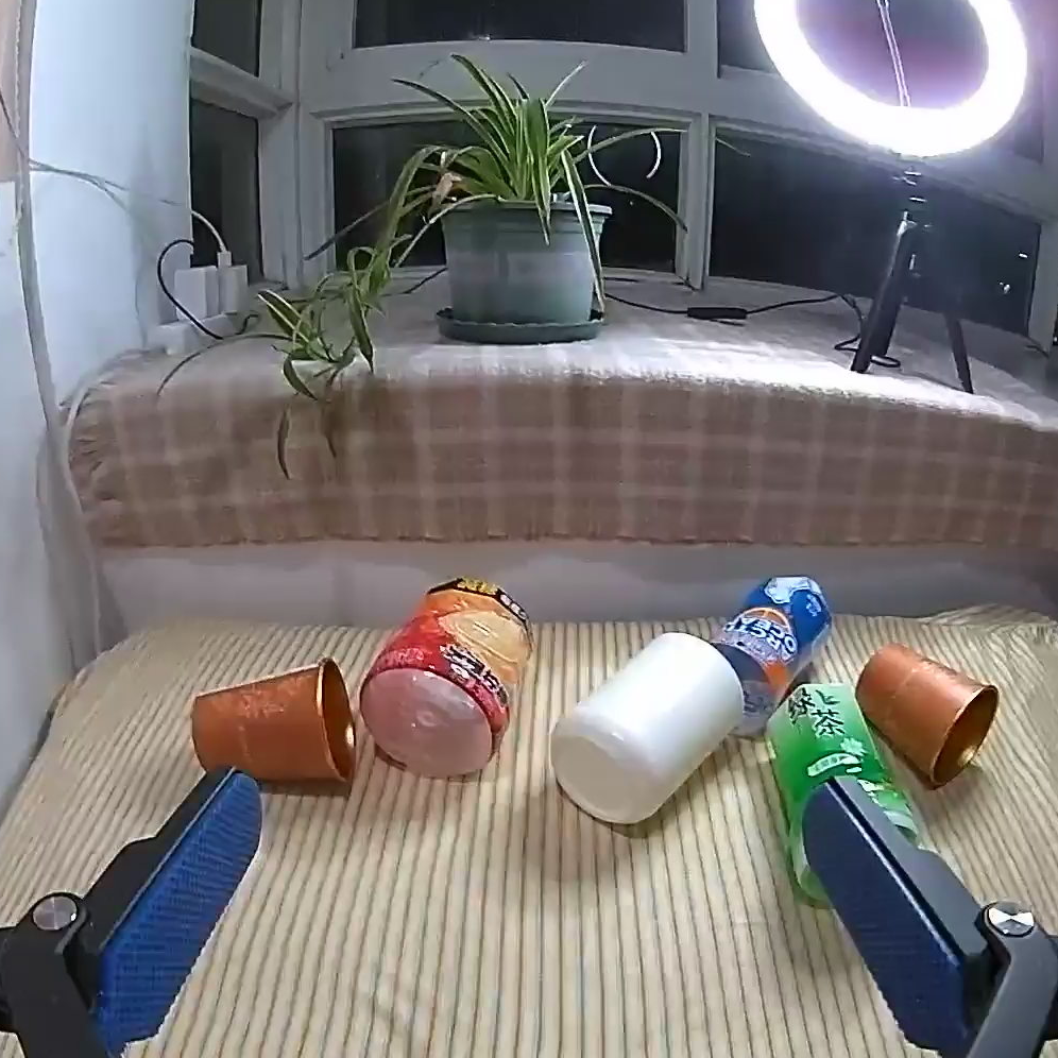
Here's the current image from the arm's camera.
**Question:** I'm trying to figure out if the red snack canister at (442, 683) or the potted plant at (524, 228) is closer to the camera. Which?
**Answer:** The red snack canister

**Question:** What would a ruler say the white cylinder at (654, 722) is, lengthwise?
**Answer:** Around 0.115 m

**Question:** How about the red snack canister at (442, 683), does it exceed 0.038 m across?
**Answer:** Yes

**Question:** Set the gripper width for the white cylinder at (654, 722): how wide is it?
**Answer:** Around 0.066 m

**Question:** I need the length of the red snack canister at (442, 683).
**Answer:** Around 0.122 m

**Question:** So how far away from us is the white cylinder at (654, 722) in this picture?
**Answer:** Around 0.318 m

